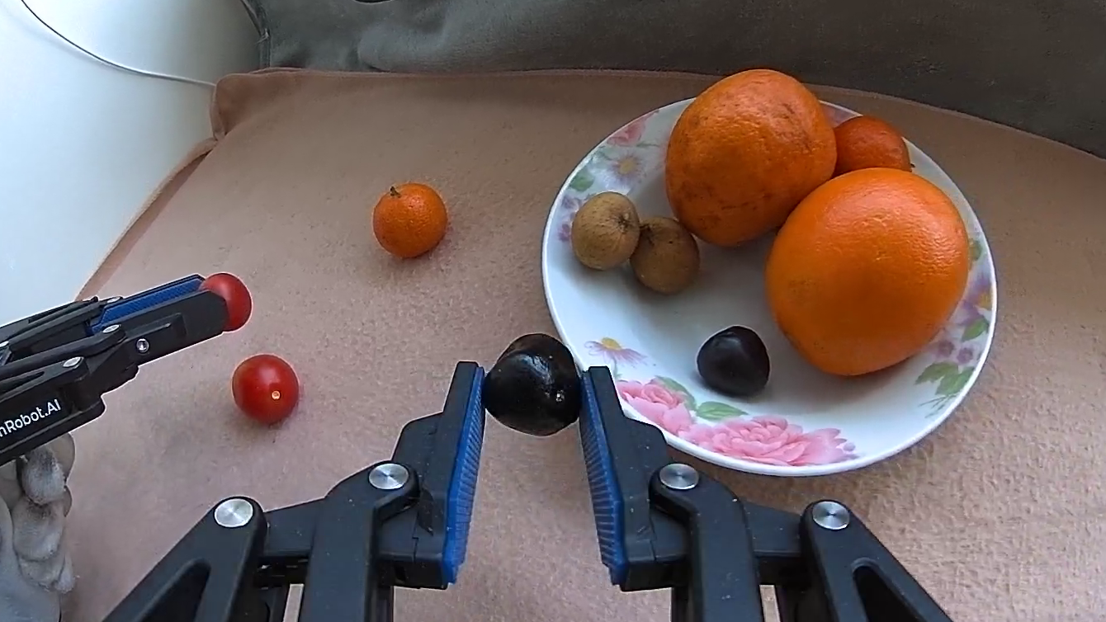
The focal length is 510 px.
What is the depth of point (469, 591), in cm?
13.8
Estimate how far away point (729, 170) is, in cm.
15.6
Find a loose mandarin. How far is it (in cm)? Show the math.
Pixel: (408, 219)
Endpoints: (373, 232), (446, 207)
Span in pixels = √((446 - 373)² + (232 - 207)²) = 77 px
Actual span ≈ 3.7 cm
Distance from the camera = focal length · actual span / span in pixels = 510 · 3.7 / 77 = 24.5 cm
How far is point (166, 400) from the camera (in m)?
0.222
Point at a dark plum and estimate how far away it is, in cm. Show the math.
Pixel: (532, 395)
Endpoints: (509, 427), (566, 349)
Span in pixels = √((566 - 509)² + (427 - 349)²) = 97 px
Actual span ≈ 2.3 cm
Distance from the camera = focal length · actual span / span in pixels = 510 · 2.3 / 97 = 12.1 cm
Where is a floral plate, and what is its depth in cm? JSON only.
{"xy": [729, 440], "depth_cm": 12.9}
